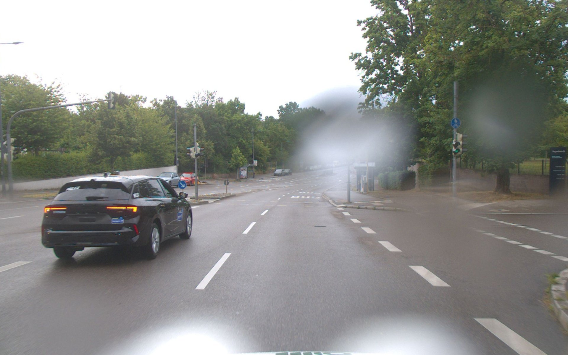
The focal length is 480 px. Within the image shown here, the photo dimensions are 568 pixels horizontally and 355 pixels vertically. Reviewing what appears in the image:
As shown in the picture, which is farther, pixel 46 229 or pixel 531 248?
pixel 531 248

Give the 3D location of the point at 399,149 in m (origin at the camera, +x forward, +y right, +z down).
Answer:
(43.36, 10.10, -2.20)

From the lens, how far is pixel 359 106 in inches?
1535

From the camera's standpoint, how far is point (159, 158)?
66852mm

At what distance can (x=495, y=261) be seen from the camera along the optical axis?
883cm

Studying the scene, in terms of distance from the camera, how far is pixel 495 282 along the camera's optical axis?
7.02m

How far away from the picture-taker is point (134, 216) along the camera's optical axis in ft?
23.1

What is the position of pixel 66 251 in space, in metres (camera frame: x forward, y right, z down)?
(6.66, -3.10, 1.02)

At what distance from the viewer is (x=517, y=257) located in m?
9.45

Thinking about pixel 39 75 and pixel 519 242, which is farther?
pixel 39 75

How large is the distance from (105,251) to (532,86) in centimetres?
1917

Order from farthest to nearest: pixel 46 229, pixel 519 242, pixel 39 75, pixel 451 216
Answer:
pixel 39 75 → pixel 451 216 → pixel 519 242 → pixel 46 229

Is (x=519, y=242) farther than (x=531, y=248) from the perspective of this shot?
Yes

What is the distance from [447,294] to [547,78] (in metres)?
17.9

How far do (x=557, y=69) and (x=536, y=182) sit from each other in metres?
7.36

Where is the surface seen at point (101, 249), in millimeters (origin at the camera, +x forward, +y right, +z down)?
(6672, -2619, 996)

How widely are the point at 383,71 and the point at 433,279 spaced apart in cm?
3291

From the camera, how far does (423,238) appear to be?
11737mm

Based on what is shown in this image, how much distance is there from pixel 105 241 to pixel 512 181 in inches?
1065

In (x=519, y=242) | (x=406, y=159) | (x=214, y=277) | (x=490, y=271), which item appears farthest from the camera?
(x=406, y=159)

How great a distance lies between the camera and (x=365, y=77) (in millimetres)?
38645

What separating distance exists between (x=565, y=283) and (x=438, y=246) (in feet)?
13.7

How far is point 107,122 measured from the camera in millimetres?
41494
